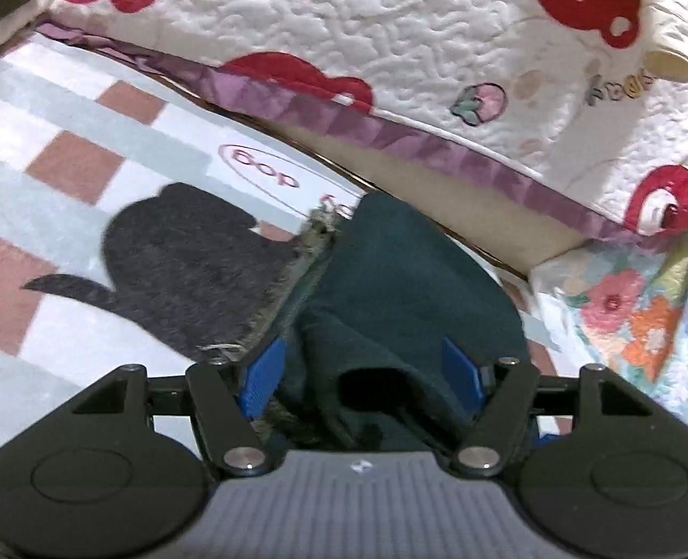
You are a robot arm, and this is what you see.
the checked rug at (34, 197) distance from lens (meters): 0.210
the white quilt at (407, 37) to the checked rug at (34, 197) straight line (meters): 0.406
measured depth of the point at (129, 321) (meters): 0.215
